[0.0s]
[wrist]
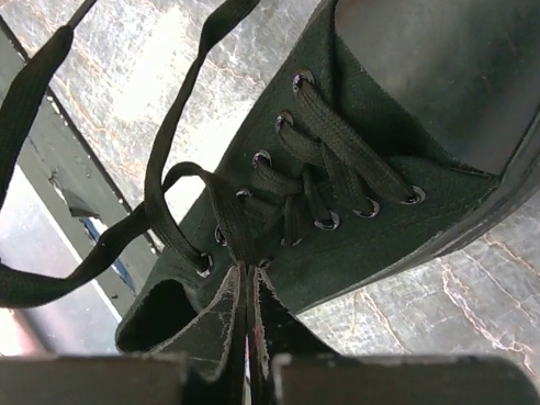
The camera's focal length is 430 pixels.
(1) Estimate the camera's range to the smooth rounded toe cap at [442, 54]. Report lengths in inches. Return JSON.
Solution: {"result_in": 4.1}
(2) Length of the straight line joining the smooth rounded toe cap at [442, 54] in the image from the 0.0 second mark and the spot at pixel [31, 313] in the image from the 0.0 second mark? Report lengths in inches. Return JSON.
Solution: {"result_in": 24.6}
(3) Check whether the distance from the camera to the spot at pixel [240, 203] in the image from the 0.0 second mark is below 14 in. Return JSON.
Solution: {"result": true}
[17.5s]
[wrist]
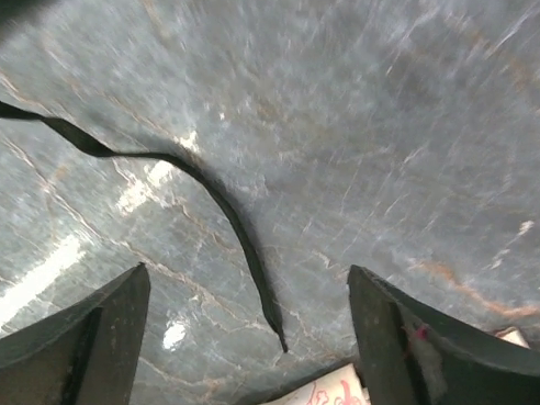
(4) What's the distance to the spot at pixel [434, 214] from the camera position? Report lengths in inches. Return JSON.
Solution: {"result_in": 9.0}
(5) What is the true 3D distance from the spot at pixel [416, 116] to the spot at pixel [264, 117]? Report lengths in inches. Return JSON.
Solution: {"result_in": 2.8}
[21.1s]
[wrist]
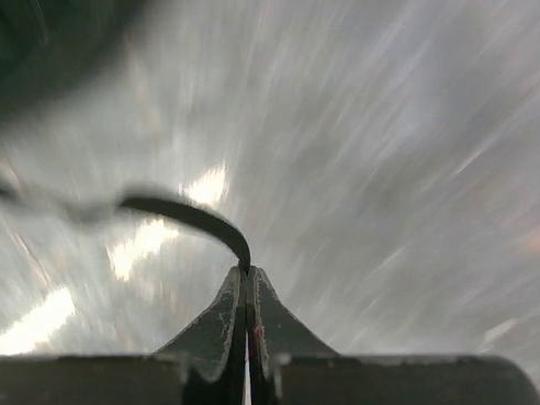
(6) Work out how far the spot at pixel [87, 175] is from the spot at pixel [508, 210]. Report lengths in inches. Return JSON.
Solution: {"result_in": 8.3}
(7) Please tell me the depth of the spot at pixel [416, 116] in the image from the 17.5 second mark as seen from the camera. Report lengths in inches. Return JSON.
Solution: {"result_in": 8.1}
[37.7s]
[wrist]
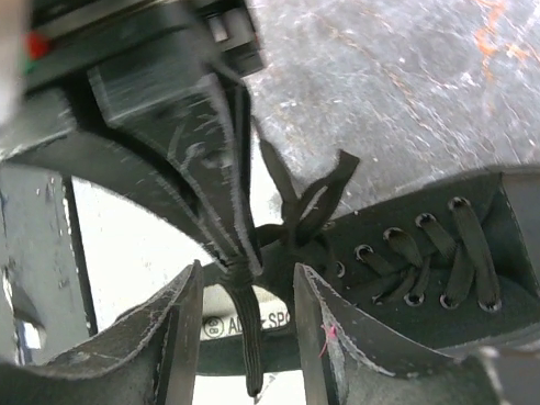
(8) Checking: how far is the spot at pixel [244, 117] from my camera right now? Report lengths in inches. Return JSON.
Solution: {"result_in": 6.8}
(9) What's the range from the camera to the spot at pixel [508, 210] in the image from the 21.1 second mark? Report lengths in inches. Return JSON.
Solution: {"result_in": 8.6}
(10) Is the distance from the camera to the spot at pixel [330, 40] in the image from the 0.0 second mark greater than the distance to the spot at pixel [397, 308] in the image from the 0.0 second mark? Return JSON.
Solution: {"result": false}
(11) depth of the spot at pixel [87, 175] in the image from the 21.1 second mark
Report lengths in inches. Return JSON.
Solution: {"result_in": 8.4}
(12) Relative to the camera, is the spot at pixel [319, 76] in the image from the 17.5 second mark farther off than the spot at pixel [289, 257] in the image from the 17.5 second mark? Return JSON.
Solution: {"result": false}
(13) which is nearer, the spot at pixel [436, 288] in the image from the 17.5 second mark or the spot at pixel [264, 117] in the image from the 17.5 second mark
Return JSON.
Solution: {"result": "spot at pixel [264, 117] in the image from the 17.5 second mark"}
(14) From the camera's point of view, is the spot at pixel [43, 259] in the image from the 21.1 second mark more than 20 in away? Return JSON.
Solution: {"result": false}
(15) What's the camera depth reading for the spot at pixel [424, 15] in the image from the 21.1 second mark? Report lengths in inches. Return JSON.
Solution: {"result_in": 7.5}
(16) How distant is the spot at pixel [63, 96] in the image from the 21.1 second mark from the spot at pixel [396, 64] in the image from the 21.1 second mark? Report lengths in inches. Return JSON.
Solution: {"result_in": 6.1}
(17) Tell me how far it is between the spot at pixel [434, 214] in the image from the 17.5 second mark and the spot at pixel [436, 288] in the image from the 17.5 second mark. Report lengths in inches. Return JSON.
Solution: {"result_in": 2.0}
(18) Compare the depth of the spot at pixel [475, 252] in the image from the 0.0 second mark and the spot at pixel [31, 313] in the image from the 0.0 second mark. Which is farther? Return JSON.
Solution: {"result": "spot at pixel [31, 313] in the image from the 0.0 second mark"}
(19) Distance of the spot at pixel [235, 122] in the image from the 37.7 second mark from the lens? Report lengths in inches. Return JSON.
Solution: {"result_in": 6.1}
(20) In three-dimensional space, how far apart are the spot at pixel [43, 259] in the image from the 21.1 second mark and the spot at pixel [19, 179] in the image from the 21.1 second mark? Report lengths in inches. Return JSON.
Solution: {"result_in": 1.8}
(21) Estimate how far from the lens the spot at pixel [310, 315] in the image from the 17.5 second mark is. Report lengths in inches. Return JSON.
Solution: {"result_in": 10.3}
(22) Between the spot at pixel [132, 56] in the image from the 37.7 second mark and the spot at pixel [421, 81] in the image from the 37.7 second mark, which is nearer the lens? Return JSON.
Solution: {"result": "spot at pixel [132, 56] in the image from the 37.7 second mark"}
